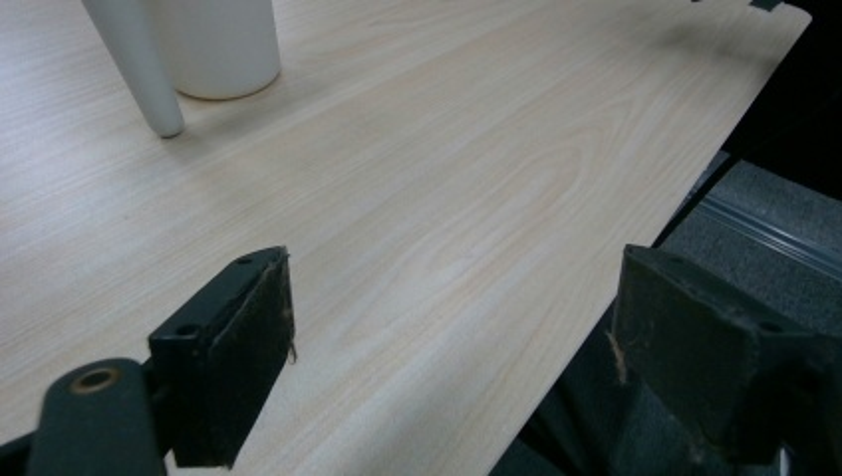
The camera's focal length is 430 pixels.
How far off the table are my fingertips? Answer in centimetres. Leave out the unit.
5.9
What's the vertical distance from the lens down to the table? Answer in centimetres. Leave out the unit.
14.8
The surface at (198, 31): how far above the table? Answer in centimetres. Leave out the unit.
4.2
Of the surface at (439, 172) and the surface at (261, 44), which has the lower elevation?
surface at (439, 172)
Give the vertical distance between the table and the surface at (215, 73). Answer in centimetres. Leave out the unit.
1.8
